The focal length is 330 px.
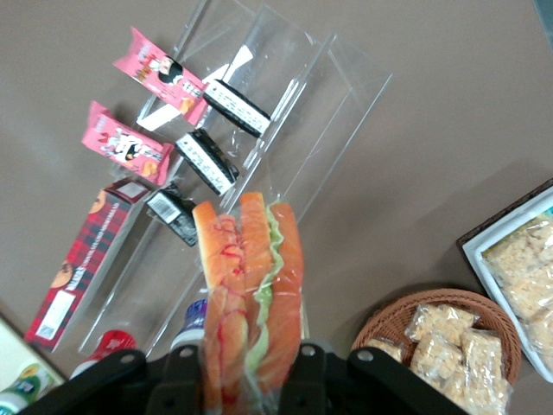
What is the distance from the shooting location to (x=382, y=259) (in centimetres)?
55.5

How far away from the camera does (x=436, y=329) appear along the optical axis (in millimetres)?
542

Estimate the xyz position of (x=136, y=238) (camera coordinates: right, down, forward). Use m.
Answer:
(-0.219, 0.046, 0.507)

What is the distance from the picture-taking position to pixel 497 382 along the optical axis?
0.54 metres

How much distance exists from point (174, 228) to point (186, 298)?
210 mm

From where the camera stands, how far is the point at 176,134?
484 millimetres

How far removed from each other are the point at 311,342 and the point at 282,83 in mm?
423

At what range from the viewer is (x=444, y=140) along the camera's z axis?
0.51m

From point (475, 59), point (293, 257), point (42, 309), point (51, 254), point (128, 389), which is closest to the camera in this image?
point (128, 389)

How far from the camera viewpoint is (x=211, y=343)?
123 millimetres

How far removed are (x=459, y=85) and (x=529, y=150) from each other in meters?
0.16

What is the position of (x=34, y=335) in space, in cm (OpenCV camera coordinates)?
(-32.0, 16.6, 42.8)

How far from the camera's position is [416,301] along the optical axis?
51.7 cm

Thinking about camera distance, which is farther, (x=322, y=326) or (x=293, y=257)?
(x=322, y=326)

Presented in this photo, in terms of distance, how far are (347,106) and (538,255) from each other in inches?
14.27

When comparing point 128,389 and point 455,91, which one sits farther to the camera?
point 455,91

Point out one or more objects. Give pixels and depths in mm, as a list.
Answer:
- sandwich [251, 285]: 136 mm

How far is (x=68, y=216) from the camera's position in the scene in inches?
19.96
